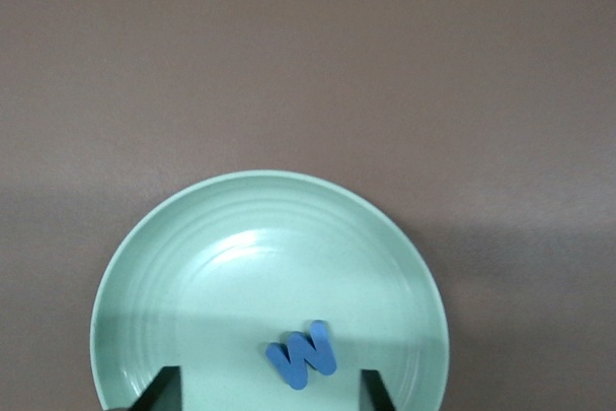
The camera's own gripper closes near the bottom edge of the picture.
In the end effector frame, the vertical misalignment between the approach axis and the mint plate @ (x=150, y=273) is 1.6 inches up.
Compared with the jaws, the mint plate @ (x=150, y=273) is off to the left.
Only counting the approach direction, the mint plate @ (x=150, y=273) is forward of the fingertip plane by 2.8 inches.
